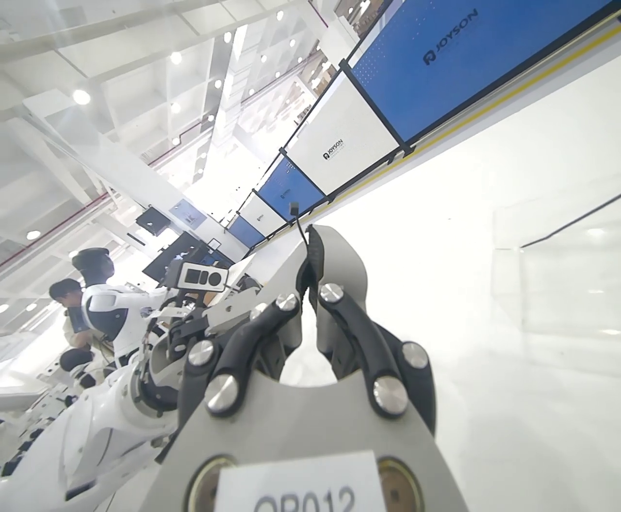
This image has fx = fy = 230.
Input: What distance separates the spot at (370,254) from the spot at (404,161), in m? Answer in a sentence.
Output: distance from the spot at (370,254) to the spot at (404,161) is roughly 2.05 m
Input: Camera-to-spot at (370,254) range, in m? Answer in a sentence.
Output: The distance between the lens and the spot at (370,254) is 0.38 m.
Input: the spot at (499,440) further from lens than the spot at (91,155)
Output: No
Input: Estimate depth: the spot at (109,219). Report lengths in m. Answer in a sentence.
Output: The spot at (109,219) appears at a camera distance of 4.70 m.
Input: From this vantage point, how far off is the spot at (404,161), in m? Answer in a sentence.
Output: The z-distance from the camera to the spot at (404,161) is 2.10 m.
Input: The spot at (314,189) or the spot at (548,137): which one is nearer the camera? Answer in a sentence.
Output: For the spot at (314,189) versus the spot at (548,137), closer to the camera is the spot at (548,137).
